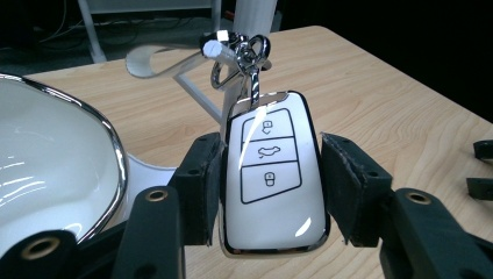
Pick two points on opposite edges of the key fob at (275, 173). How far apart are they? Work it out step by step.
Actual size ~ 3.7 cm
Endpoints: (222, 178), (319, 169)
Size in the image = sqrt((319 - 222)**2 + (178 - 169)**2) = 97 px
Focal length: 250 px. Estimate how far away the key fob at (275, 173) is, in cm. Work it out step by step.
Depth = focal length * actual size / size in the image = 250 * 3.7 / 97 = 9.5 cm
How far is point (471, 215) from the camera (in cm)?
26.5
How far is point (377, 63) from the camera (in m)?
0.484
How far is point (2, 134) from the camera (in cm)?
16.9
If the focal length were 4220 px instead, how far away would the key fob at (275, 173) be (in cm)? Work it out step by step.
Depth = focal length * actual size / size in the image = 4220 * 3.7 / 97 = 161.0 cm
